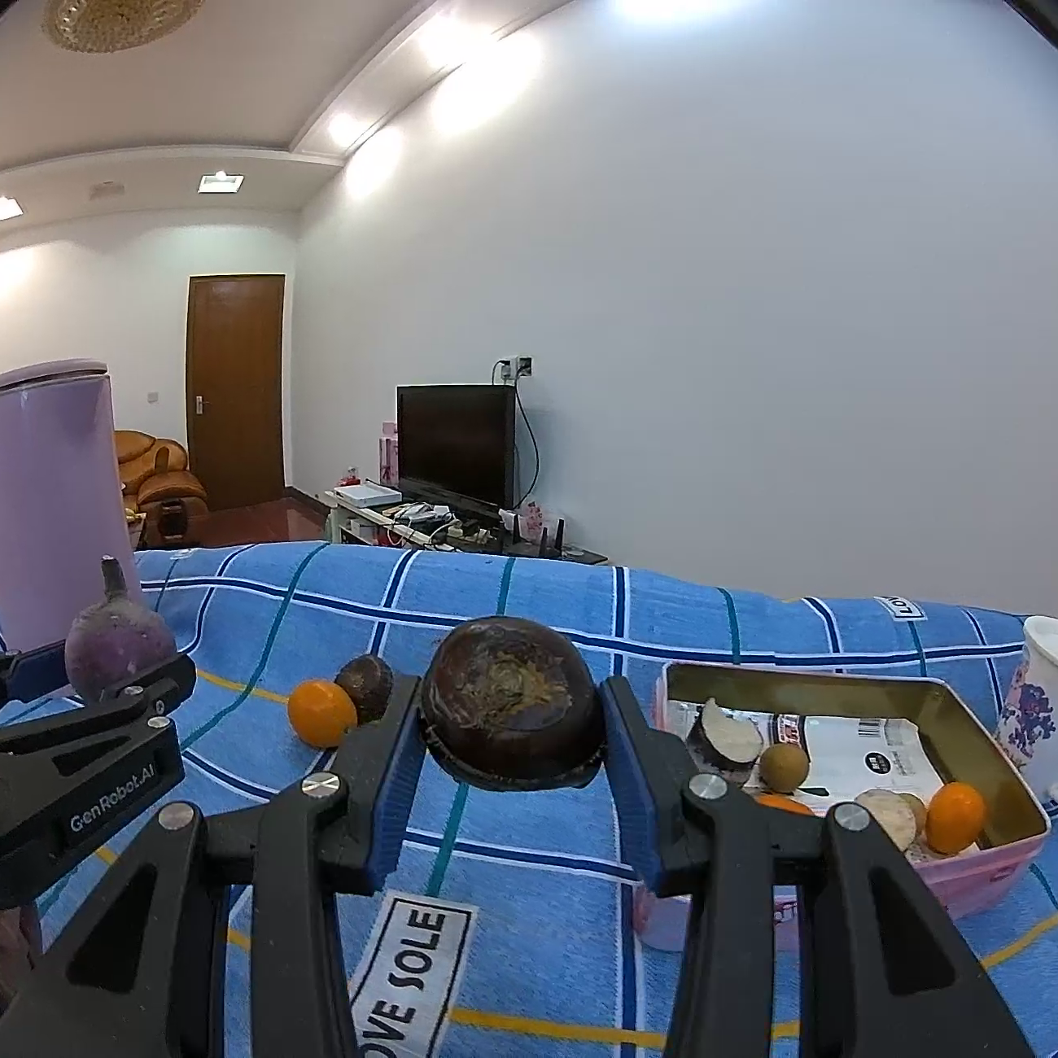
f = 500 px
- In a coordinate system for this image where y increases upward, would the dark TV get a higher y value than the small orange @ (321, 710)?
- Yes.
- Scanning the photo from top to bottom, do you reach the dark TV before the dark brown round fruit @ (510, 703)?
- Yes.
- If this photo were flipped top-to-bottom, which side of the small orange @ (321, 710) would the dark brown round fruit @ (510, 703) be on: right or left?
- Right.
- With equal real widths, which would appear narrower in the image: the dark brown round fruit @ (510, 703) or the dark TV?
- The dark TV.
- Would moving the dark brown round fruit @ (510, 703) a bit to the left, as the camera sees it, bring it sideways closer to the small orange @ (321, 710)?
- Yes.
- If the true camera distance of the dark brown round fruit @ (510, 703) were mistakenly recorded as the distance of the dark TV, would the recorded value for the dark TV be too low or too high?
- Too low.
